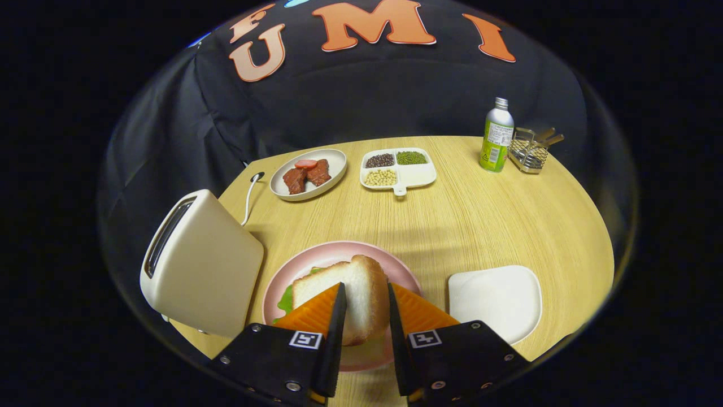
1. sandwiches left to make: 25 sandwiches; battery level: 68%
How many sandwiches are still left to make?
There are 25 sandwiches left to make.
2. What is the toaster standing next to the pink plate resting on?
The wooden table
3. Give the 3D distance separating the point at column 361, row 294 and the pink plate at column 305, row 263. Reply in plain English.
Measured in 3D, the distance from the point at column 361, row 294 to the pink plate at column 305, row 263 is 5.5 inches.
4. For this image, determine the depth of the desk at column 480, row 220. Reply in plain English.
The desk at column 480, row 220 is at a depth of 10.4 inches.
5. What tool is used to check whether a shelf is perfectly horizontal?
A spirit level
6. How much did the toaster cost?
I can't tell the toaster's price from the photo.
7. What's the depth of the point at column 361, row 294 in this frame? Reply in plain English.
From where the picture was taken, the point at column 361, row 294 is about 4.9 inches away.
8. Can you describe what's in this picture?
A gripper with orange fingers is at a sandwich on a pink plate, on a wooden table that also holds a toaster, a dish of meat, a divided dish, a bottle and a wire basket.
